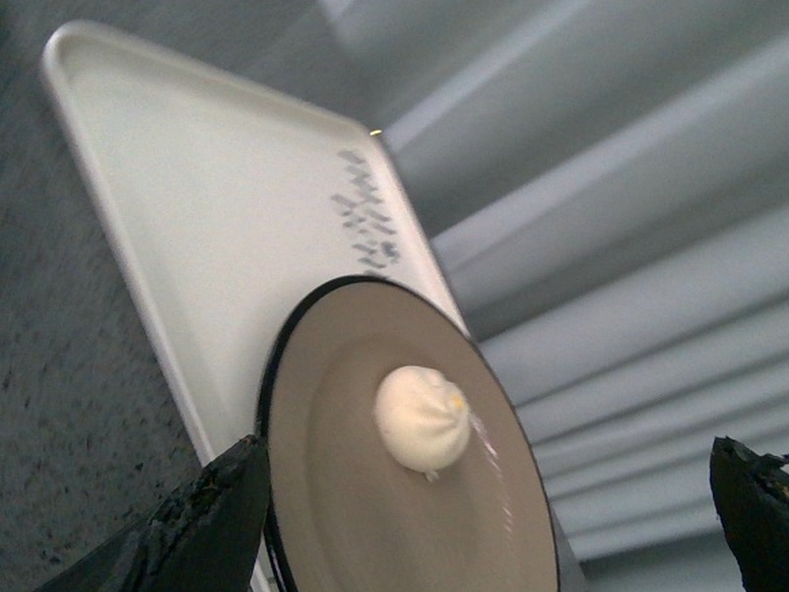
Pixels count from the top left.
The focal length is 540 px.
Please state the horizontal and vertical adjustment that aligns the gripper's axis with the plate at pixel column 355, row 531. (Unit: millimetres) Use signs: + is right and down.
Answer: -44, 129
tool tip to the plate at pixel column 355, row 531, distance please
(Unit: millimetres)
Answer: 163
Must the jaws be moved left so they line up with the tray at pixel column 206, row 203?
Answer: yes
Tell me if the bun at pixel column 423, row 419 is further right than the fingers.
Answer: no
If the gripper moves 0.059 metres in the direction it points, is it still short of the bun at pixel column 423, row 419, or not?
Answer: yes
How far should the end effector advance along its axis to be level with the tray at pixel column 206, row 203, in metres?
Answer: 0.207
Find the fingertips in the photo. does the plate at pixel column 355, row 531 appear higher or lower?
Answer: lower
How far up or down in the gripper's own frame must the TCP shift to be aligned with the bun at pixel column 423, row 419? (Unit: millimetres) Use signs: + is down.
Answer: 106
